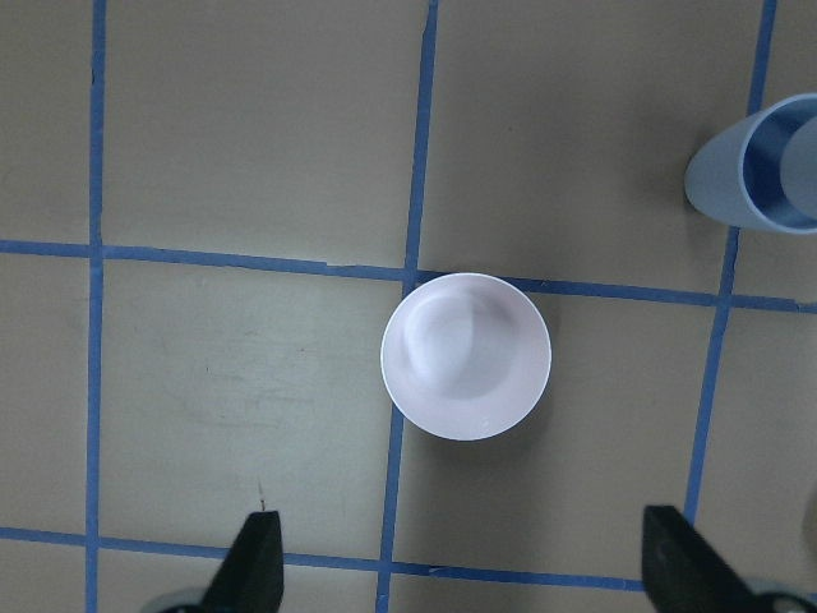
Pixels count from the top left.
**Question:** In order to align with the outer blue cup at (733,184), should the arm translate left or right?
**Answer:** right

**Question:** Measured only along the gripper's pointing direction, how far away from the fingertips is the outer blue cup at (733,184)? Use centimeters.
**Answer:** 19.7 cm

